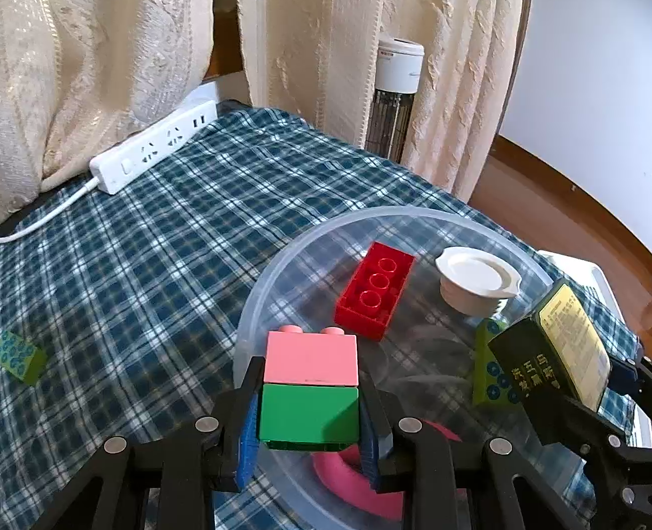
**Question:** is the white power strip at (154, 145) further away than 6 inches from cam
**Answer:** yes

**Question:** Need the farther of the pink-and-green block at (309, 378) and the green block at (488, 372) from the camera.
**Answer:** The green block is farther.

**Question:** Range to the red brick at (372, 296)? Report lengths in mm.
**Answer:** Approximately 182 millimeters.

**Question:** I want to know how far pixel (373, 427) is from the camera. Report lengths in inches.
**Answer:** The depth is 3.0 inches.

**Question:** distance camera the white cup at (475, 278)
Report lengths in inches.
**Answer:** I'd say 7.9 inches.

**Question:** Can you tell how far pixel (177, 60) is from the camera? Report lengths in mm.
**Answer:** The depth is 249 millimeters.

